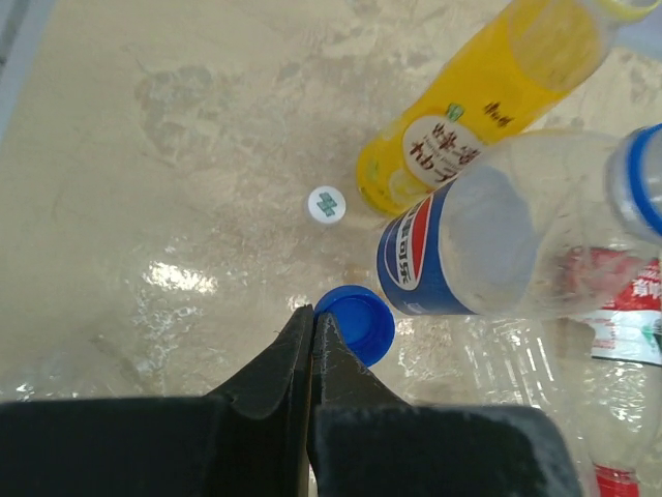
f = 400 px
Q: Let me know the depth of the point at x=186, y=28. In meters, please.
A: roughly 0.304 m
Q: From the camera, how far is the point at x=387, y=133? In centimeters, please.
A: roughly 25.4 cm
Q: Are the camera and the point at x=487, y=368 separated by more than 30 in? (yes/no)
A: no
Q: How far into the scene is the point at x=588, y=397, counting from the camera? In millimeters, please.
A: roughly 295 mm
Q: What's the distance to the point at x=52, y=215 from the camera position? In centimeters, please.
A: roughly 26.2 cm
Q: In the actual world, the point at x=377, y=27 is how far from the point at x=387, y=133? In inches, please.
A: roughly 5.9 in
